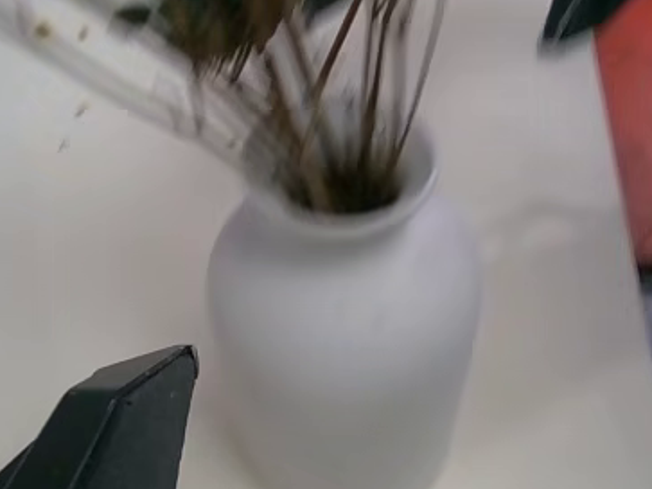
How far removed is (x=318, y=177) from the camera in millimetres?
169

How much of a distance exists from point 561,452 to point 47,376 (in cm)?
20.8

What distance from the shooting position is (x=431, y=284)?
17.2 centimetres

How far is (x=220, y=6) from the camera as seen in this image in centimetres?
13.4

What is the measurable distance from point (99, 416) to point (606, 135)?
1.152ft

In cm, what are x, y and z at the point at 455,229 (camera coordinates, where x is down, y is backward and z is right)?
(-0.4, -18.8, 3.4)

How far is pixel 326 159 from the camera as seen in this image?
17.2 centimetres

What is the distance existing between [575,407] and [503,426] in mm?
30

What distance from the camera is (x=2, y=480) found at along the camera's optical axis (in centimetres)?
6.5

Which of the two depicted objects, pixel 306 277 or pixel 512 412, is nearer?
pixel 306 277

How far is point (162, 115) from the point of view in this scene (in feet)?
1.286

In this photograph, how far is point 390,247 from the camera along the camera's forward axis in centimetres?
16.4

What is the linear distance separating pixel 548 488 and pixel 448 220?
0.407 feet

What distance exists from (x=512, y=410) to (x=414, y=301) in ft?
0.405

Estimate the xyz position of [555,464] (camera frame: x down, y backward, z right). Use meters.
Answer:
(0.082, -0.252, 0.086)

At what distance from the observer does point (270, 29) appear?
136 mm

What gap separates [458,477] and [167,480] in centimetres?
18.9

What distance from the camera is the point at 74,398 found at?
7.6cm

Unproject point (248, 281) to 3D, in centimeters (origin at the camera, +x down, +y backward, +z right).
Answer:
(0.9, -17.5, -1.9)
